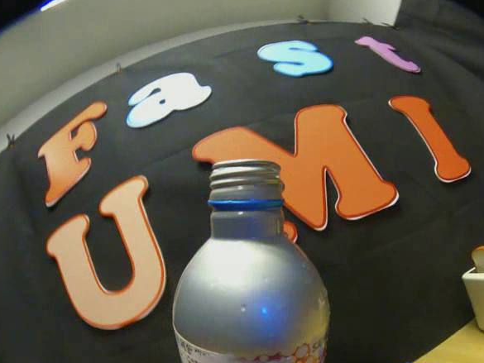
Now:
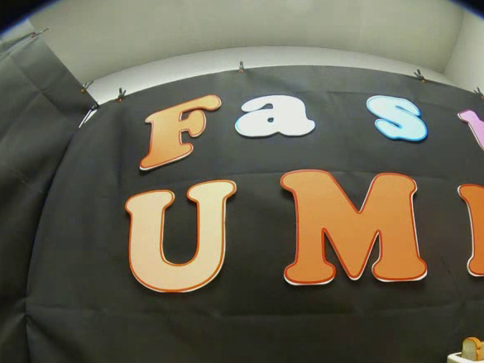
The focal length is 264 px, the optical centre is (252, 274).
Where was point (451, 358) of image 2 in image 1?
[467, 278]
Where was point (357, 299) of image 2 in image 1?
[334, 250]
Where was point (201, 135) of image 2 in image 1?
[95, 144]
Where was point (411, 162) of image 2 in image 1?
[328, 91]
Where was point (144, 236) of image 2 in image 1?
[76, 275]
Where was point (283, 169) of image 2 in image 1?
[192, 143]
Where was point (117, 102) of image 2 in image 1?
[8, 149]
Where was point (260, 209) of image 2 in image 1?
[182, 194]
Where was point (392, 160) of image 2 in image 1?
[307, 95]
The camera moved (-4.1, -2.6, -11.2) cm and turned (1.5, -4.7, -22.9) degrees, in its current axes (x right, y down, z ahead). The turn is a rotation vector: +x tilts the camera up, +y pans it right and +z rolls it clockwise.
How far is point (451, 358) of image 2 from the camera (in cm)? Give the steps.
Match in image 1: (467, 278)
Lens distortion: too large to triangulate
Depth by eye ≈ 48.6 cm
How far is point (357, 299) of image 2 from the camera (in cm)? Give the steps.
Match in image 1: (334, 250)
Lens distortion: too large to triangulate
Depth by eye ≈ 57.1 cm
